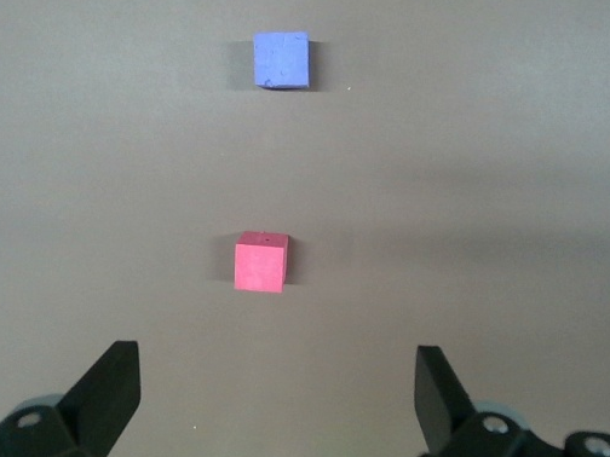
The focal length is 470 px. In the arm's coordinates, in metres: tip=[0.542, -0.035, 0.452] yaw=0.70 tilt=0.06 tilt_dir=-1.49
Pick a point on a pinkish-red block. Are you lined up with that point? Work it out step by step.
Pinkish-red block: at (262, 250)
Going straight down, the gripper lands at: (311, 195)
Offset right in the image ≈ -0.060 m
Offset up in the image ≈ -0.059 m
Image right, in the arm's axes = (cos(yaw), sin(yaw)) = (cos(0.70), sin(0.70)) = (0.765, 0.644)
Image up, in the arm's axes = (-sin(yaw), cos(yaw)) = (-0.644, 0.765)
Move = offset right × image right + offset up × image up = -0.060 × (0.765, 0.644) + (-0.059) × (-0.644, 0.765) = (-0.008, -0.084) m
Goal = tip + move = (0.542, -0.035) + (-0.008, -0.084) = (0.534, -0.119) m
Length of the move = √((-0.008)² + (-0.084)²) = 0.084 m
Lined up (within 0.02 m)? 0.084 ≥ 0.02, so no
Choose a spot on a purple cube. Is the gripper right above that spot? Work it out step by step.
Purple cube: at (281, 51)
Going straight down, the gripper lands at: (311, 195)
Offset right in the image ≈ -0.029 m
Offset up in the image ≈ 0.175 m
Image right, in the arm's axes = (cos(yaw), sin(yaw)) = (cos(0.70), sin(0.70)) = (0.765, 0.644)
Image up, in the arm's axes = (-sin(yaw), cos(yaw)) = (-0.644, 0.765)
Move = offset right × image right + offset up × image up = -0.029 × (0.765, 0.644) + 0.175 × (-0.644, 0.765) = (-0.135, 0.115) m
Goal = tip + move = (0.542, -0.035) + (-0.135, 0.115) = (0.407, 0.080) m
Length of the move = √((-0.135)² + 0.115²) = 0.177 m
Lined up (within 0.02 m)? 0.177 ≥ 0.02, so no
